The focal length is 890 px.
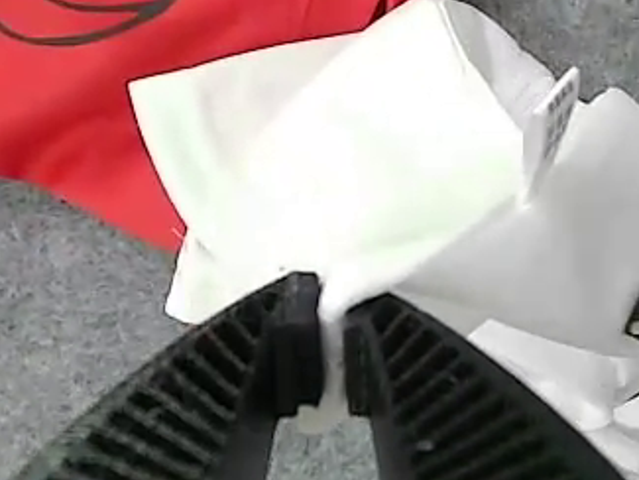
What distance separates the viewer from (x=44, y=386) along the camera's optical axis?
311 millimetres

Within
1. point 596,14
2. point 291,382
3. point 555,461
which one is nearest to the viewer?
point 555,461

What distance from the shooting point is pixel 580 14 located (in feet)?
0.92

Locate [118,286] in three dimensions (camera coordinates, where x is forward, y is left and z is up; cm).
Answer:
(30.6, 6.7, -1.5)

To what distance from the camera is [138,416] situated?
0.10m

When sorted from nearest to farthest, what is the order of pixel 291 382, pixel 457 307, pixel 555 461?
pixel 555 461
pixel 291 382
pixel 457 307

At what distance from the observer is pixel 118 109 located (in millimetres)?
268

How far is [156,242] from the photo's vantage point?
0.28 m

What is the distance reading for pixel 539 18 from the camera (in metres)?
0.28

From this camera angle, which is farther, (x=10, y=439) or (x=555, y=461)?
(x=10, y=439)

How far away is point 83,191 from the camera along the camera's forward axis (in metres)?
0.29

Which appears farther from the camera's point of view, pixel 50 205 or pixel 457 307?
pixel 50 205

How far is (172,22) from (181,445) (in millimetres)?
169

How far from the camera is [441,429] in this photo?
99 mm

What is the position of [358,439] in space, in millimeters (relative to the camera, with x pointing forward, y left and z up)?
(292, -13, -63)

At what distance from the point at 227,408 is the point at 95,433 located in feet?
0.05

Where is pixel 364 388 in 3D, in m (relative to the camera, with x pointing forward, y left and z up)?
(0.119, -0.006, -0.019)

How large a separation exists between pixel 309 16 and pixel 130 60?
0.170 ft

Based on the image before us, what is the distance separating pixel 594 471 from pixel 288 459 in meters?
0.21

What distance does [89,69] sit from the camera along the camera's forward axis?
0.25 m

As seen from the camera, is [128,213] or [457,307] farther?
[128,213]

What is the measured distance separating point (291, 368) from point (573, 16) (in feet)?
0.66
